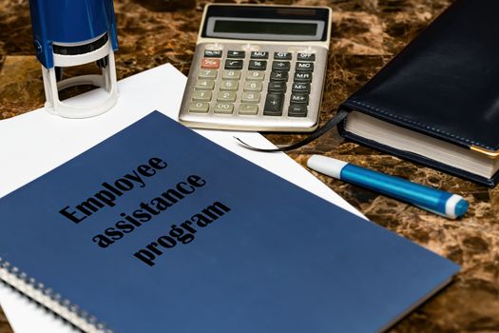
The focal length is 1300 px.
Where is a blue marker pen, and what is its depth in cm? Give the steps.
Location: (393, 186)
Endpoints: (309, 159), (467, 208)
Apparent size = √((467 − 309)² + (208 − 159)²) = 165 px
Actual size ≈ 11.7 cm
Depth = focal length × actual size ÷ apparent size = 1300 × 11.7 ÷ 165 = 92.2 cm
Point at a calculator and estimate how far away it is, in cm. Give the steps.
Location: (259, 68)
Endpoints: (179, 114), (329, 30)
Apparent size = √((329 − 179)² + (114 − 30)²) = 172 px
Actual size ≈ 13.5 cm
Depth = focal length × actual size ÷ apparent size = 1300 × 13.5 ÷ 172 = 102.0 cm
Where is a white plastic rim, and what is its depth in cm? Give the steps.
Location: (79, 81)
Endpoints: (45, 105), (114, 66)
Apparent size = √((114 − 45)² + (105 − 66)²) = 79 px
Actual size ≈ 6.2 cm
Depth = focal length × actual size ÷ apparent size = 1300 × 6.2 ÷ 79 = 102.0 cm
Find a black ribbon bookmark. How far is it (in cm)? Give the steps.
Location: (304, 141)
Endpoints: (248, 148), (348, 112)
Apparent size = √((348 − 248)² + (148 − 112)²) = 106 px
Actual size ≈ 7.8 cm
Depth = focal length × actual size ÷ apparent size = 1300 × 7.8 ÷ 106 = 95.7 cm
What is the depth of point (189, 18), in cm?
113.1
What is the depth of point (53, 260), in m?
0.875
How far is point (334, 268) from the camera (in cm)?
86.5
